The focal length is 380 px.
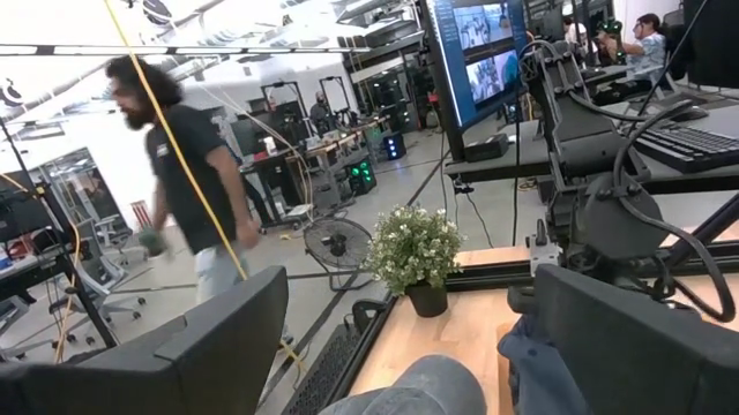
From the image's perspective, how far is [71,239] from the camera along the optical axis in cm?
257.5

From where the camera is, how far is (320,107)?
6164mm

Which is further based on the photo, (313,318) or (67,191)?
(67,191)

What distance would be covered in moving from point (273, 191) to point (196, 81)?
205.9 cm

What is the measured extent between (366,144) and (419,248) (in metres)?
5.446

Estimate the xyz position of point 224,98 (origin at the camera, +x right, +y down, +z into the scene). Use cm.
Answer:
(-225.3, -172.6, 566.5)

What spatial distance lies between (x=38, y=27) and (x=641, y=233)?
18.293 ft

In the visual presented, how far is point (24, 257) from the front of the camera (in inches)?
92.83

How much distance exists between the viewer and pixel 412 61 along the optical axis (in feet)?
20.242

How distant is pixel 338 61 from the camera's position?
628.0 centimetres

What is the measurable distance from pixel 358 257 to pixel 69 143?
189.51 inches

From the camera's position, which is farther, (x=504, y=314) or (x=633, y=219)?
(x=504, y=314)

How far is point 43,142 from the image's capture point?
4.905 m

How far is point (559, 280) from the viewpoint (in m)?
0.093

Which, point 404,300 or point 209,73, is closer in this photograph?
point 404,300

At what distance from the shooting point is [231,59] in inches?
224.18

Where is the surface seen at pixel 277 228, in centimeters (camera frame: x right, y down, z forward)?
(-134.3, 24.2, 529.4)
